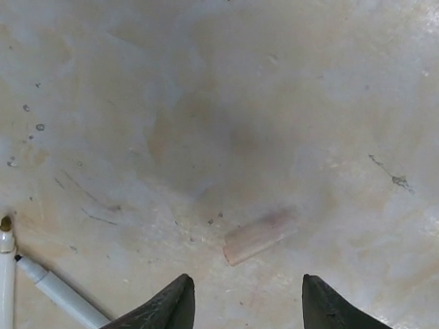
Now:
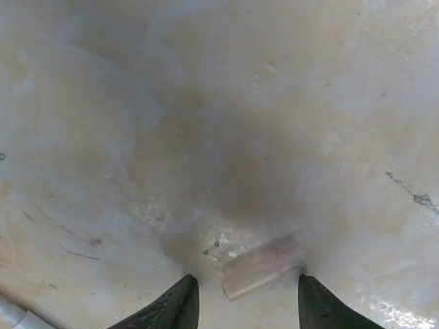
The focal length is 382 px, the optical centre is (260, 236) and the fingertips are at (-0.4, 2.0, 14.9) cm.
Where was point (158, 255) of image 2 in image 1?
[169, 223]
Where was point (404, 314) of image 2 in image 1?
[385, 288]
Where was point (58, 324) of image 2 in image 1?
[75, 285]
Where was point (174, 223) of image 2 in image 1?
[184, 193]
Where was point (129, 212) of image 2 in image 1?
[146, 181]
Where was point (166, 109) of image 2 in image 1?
[183, 92]
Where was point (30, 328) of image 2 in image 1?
[50, 285]
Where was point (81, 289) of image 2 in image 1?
[98, 252]
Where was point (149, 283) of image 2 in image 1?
[159, 249]
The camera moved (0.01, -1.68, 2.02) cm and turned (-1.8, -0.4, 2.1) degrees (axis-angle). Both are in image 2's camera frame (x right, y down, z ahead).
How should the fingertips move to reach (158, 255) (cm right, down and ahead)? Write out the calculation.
In image 1: (169, 223)
Lens distortion: small
Without the rotation = (169, 223) rotated by (1.8, 0.4, -2.1) degrees = (171, 214)
Shift in y = 214 - 255 = -41 px
Pixels from centre = 214 - 236 = -22 px
Depth = (focal length * move down - pixels from centre * move ahead) / shift = (382 * (-1.68) - (-22) * 2.02) / (-41) = (-641.76 - (-44.44)) / (-41) = -597.32 / (-41) = 14.6 cm
Right of the camera = (x - centre x) * depth / focal length = (158 - 260) * 14.6 / 382 = -3.9 cm
Down from the camera = (y - centre y) * depth / focal length = (255 - 236) * 14.6 / 382 = 0.7 cm
Offset = (right, down, depth) - fingertips = (-3.9, 0.7, 14.6) - (-0.4, 2.0, 14.9) = (-3.5, -1.3, -0.3) cm
Would the fingertips close on that exact spot? maybe
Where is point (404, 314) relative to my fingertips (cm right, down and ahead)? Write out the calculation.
In image 1: (385, 288)
Lens distortion: small
Without the rotation = (385, 288) rotated by (1.8, 0.4, -2.1) degrees = (389, 271)
Shift in y = 271 - 314 = -43 px
Pixels from centre = 271 - 236 = 35 px
Depth = (focal length * move down - pixels from centre * move ahead) / shift = (382 * (-1.68) - 35 * 2.02) / (-43) = (-641.76 - 70.7) / (-43) = -712.46 / (-43) = 16.6 cm
Right of the camera = (x - centre x) * depth / focal length = (404 - 260) * 16.6 / 382 = 6.3 cm
Down from the camera = (y - centre y) * depth / focal length = (314 - 236) * 16.6 / 382 = 3.4 cm
Offset = (right, down, depth) - fingertips = (6.3, 3.4, 16.6) - (-0.4, 2.0, 14.9) = (6.7, 1.4, 1.7) cm
Would the fingertips close on that exact spot? no
